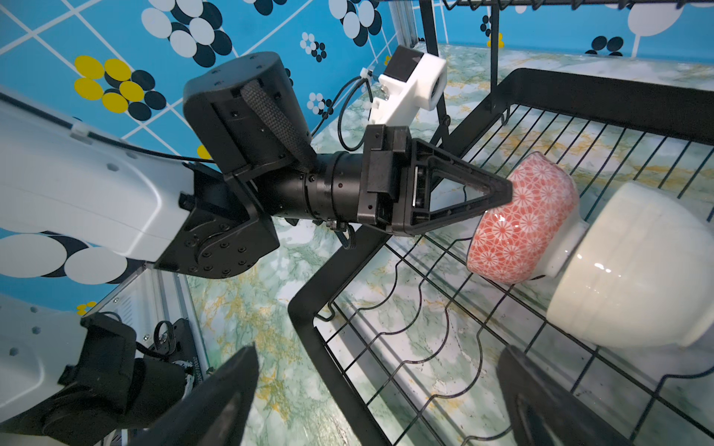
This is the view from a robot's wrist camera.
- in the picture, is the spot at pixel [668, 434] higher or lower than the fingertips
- lower
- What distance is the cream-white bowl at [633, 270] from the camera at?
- 14.3 cm
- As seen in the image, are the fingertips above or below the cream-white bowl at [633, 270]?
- below
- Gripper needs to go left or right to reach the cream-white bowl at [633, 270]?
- right
